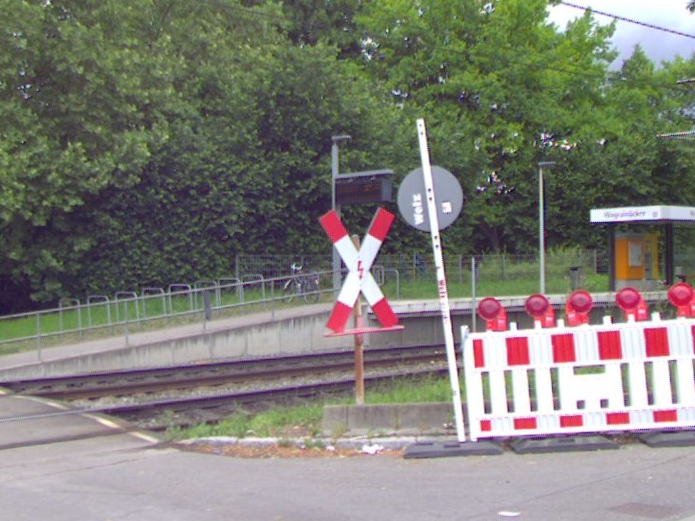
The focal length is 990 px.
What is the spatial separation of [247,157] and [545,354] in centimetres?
2027

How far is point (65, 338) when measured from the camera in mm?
21246

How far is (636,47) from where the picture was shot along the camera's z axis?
5105 centimetres

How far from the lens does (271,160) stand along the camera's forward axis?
28684 millimetres

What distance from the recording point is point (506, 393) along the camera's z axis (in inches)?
401

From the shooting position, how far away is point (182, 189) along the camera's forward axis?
2801 cm

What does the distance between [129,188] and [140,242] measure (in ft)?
5.34

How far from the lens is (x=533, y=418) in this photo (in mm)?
9170

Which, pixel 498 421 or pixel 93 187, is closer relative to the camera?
pixel 498 421

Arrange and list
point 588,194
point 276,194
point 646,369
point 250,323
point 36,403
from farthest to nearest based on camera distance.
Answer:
point 588,194
point 276,194
point 250,323
point 36,403
point 646,369

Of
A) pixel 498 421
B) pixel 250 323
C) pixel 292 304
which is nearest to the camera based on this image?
pixel 498 421

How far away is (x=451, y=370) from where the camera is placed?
11262 millimetres

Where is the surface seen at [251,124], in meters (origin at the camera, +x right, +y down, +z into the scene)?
(-3.12, -4.20, 31.66)

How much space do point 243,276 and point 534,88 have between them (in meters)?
23.4

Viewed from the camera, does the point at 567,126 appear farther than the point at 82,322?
Yes

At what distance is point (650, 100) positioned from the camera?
48.9m

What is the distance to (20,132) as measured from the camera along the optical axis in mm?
26111

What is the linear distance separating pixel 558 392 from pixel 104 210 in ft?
63.6

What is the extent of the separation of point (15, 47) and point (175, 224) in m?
6.49

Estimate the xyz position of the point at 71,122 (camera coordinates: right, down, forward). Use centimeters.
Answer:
(-857, -412, 2992)

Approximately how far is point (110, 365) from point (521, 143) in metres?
31.0

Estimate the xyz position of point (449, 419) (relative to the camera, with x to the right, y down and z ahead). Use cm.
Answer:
(96, 148, 986)

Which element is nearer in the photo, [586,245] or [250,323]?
[250,323]
